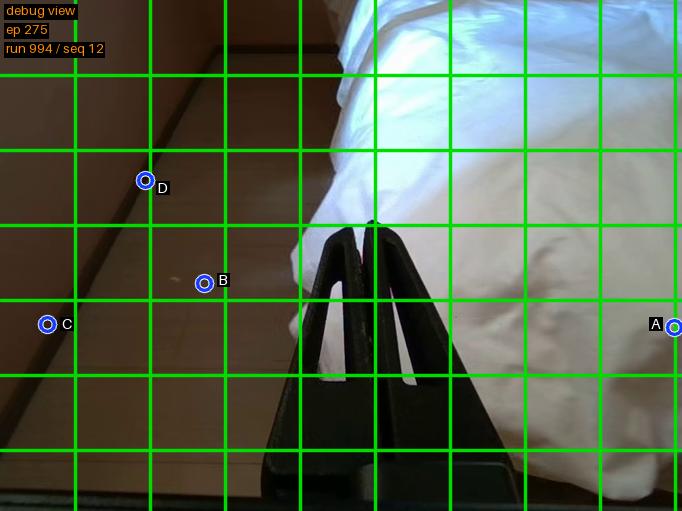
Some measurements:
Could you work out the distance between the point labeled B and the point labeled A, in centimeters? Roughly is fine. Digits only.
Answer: 98
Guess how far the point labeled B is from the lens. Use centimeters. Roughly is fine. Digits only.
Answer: 113
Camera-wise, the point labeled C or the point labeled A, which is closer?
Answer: point labeled A
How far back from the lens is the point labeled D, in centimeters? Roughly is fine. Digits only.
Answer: 146
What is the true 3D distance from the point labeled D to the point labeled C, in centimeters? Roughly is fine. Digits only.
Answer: 63
